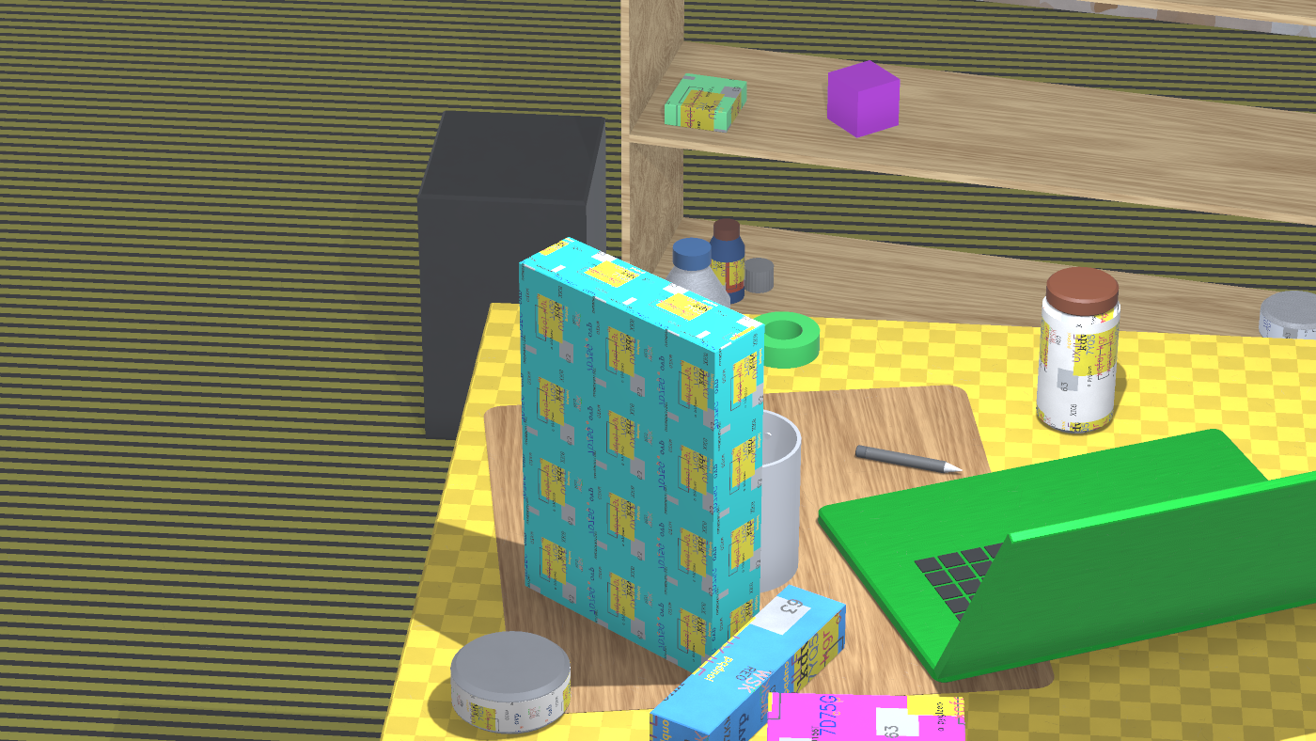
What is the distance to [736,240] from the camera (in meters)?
4.471

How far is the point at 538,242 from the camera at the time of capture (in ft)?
14.947

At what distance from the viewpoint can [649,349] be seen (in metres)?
2.702

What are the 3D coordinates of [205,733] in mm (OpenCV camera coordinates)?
(-487, 391, 4191)

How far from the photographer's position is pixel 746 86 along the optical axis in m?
4.463

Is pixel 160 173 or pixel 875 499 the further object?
pixel 160 173

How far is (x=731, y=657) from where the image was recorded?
275.7 centimetres

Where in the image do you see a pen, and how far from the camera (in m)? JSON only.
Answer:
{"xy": [904, 459], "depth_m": 3.044}

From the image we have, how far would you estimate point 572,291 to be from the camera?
107.67 inches

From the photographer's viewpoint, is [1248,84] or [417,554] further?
[1248,84]

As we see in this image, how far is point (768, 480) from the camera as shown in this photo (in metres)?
2.849

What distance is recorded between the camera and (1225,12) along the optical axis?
4.100 meters

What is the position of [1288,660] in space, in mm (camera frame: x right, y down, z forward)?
(457, 210, 2824)

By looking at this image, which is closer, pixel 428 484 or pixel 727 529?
pixel 727 529

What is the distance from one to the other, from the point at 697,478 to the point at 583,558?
0.160 meters

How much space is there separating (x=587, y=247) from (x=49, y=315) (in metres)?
2.302

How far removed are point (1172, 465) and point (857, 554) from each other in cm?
28.1

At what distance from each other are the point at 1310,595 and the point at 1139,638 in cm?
13.8
